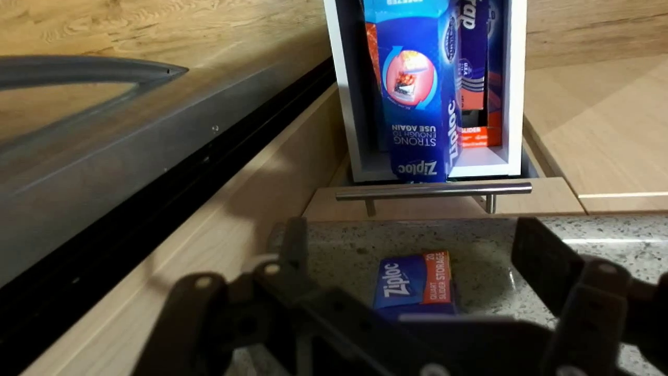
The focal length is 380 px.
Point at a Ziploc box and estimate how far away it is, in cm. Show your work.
Pixel: (414, 281)
Endpoints: (375, 291), (452, 282)
Apparent span = sqrt((452 - 375)^2 + (291 - 282)^2) = 78 px
Actual span ≈ 5.9 cm
Depth = focal length * actual span / apparent span = 380 * 5.9 / 78 = 28.7 cm
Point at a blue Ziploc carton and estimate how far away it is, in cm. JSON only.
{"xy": [472, 100], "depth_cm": 57.1}
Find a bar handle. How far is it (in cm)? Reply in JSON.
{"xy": [420, 191], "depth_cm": 41.0}
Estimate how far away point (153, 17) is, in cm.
123.4
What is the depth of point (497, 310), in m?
0.35
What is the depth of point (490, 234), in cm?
32.6
